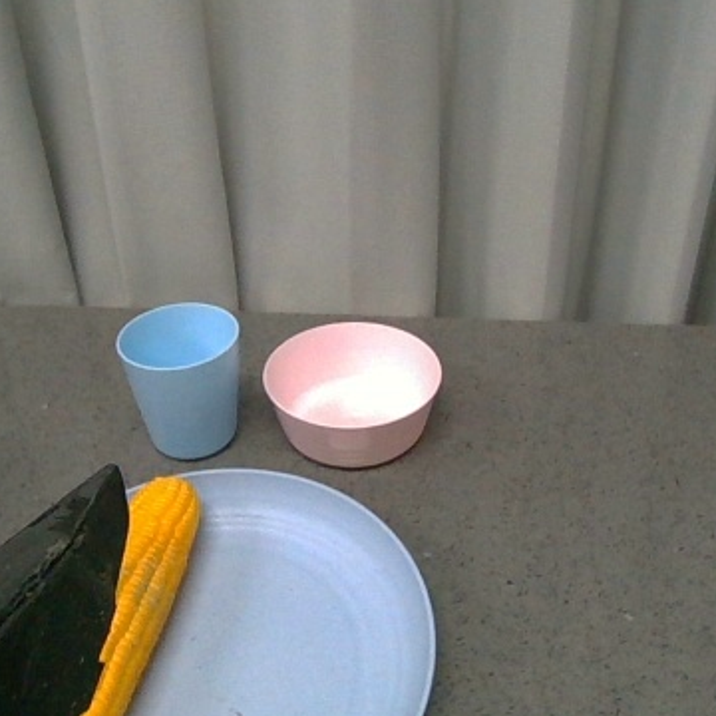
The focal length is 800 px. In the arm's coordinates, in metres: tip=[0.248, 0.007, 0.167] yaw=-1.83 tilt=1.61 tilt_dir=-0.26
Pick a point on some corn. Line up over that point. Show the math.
Corn: pixel (144, 607)
Spot straight below the gripper: below the image
Offset right in the image: about -0.123 m
Offset up in the image: about 0.188 m
Image right, in the arm's axes = (cos(yaw), sin(yaw)) = (cos(-1.83), sin(-1.83)) = (-0.256, -0.967)
Image up, in the arm's axes = (-sin(yaw), cos(yaw)) = (0.967, -0.256)
Move = offset right * image right + offset up * image up = -0.123 * (-0.256, -0.967) + 0.188 * (0.967, -0.256) = (0.213, 0.071) m
Goal = tip + move = (0.248, 0.007) + (0.213, 0.071) = (0.461, 0.078) m
Distance to move = sqrt(0.213^2 + 0.071^2) = 0.225 m
Already lined up (within 0.02 m)? 0.225 >= 0.02, so no
